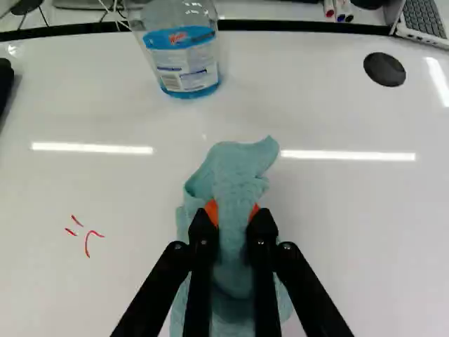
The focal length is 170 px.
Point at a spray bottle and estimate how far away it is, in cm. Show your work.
Location: (184, 60)
Edge pixels: (142, 49), (219, 49)
Apparent size = 219 - 142 = 77 px
Real size ~ 10.5 cm
Distance = focal length * real size / apparent size = 170 * 10.5 / 77 = 23.2 cm
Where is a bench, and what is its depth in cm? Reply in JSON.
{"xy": [336, 232], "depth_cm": 25.3}
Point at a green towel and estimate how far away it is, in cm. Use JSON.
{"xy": [234, 169], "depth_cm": 13.8}
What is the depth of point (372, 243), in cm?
24.9
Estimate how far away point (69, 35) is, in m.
0.35
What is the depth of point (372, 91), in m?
0.32
